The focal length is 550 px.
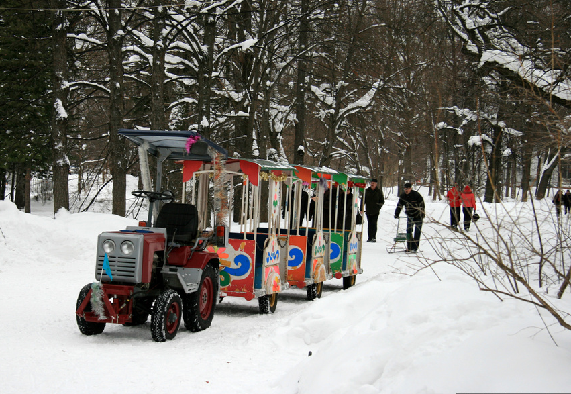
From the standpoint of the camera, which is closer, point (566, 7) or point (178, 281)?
point (178, 281)

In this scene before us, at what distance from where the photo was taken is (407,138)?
3003 centimetres

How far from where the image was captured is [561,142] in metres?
3.90

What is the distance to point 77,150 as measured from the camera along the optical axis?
28.3 meters

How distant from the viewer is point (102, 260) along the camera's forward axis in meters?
6.26

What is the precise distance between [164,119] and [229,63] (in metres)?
6.37

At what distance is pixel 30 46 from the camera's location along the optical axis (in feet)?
68.6

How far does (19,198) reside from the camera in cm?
2980

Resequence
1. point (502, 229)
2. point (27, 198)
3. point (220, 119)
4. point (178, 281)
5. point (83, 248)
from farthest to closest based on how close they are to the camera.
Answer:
1. point (27, 198)
2. point (220, 119)
3. point (83, 248)
4. point (178, 281)
5. point (502, 229)

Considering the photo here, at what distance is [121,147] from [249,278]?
34.0 ft

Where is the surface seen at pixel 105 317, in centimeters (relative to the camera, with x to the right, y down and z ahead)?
(-201, 134, 612)

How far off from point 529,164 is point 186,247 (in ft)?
22.6

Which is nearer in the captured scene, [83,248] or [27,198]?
[83,248]

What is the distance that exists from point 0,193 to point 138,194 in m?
27.3

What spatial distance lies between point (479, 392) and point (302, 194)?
12.1 metres

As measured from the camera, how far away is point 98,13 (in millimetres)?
16457

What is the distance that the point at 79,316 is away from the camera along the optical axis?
20.4ft

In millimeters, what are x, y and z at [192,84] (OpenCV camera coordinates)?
(-3487, -4219, 20592)

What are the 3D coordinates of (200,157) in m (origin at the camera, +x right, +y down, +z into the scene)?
(-1.27, -0.59, 8.16)

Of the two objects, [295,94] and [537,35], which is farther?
[295,94]

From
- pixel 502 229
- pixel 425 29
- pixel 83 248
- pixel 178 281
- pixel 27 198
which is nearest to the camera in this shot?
pixel 502 229

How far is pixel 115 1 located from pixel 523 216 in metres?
15.9

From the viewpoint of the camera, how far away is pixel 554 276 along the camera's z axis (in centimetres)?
520
